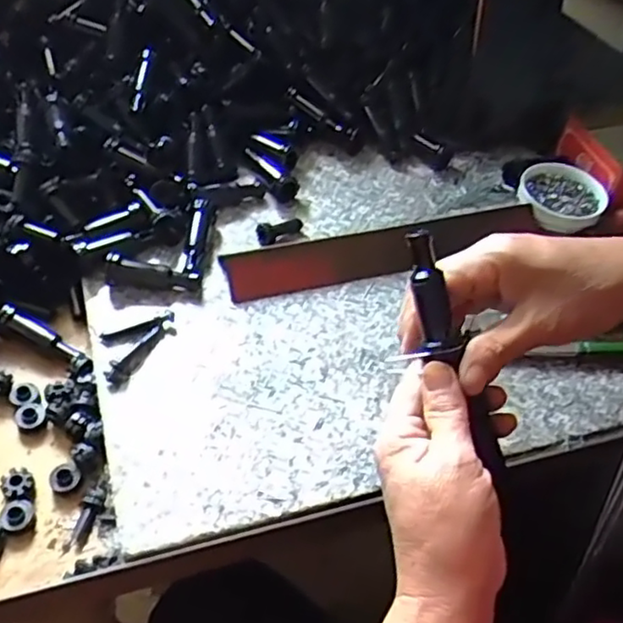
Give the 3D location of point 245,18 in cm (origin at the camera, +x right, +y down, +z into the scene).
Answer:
(-6.3, -28.0, 65.0)

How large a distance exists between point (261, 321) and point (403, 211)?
178 millimetres

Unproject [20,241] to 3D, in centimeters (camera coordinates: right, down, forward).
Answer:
(-21.1, -5.1, 49.2)

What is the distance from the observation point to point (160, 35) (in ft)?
2.06

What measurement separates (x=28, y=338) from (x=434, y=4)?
1.514ft

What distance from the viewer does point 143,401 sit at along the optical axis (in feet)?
1.44

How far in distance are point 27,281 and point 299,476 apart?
24.7 cm

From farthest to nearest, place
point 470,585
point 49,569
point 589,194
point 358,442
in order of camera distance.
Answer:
point 589,194
point 358,442
point 49,569
point 470,585

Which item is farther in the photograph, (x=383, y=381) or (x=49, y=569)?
(x=383, y=381)

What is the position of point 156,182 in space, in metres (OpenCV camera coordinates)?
(-0.123, -0.102, 0.537)

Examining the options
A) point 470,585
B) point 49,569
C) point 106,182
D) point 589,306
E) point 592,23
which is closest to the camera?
point 470,585

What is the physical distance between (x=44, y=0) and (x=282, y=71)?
0.792ft

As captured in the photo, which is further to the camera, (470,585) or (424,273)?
(424,273)

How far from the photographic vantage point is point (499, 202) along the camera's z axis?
61.0cm

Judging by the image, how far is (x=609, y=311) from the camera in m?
0.35

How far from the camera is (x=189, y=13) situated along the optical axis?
0.61 meters

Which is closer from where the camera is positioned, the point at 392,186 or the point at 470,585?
the point at 470,585

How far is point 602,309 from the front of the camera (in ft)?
1.15

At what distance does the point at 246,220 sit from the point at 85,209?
0.423 ft

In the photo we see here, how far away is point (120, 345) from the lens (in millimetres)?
465

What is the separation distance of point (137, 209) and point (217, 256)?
0.233 ft

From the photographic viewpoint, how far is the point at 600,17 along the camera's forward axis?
707mm

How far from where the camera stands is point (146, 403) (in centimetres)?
43.8
